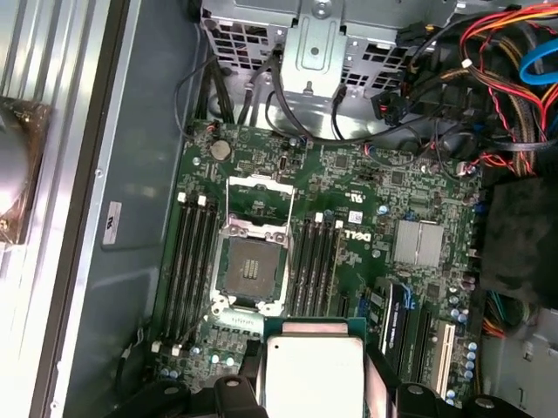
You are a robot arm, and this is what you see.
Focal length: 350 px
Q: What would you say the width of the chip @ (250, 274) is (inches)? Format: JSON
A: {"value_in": 2.0}
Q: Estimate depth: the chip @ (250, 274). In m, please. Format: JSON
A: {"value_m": 0.345}
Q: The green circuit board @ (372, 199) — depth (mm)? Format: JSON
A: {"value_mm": 349}
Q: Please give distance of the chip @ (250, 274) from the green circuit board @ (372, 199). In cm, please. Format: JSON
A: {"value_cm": 14.4}
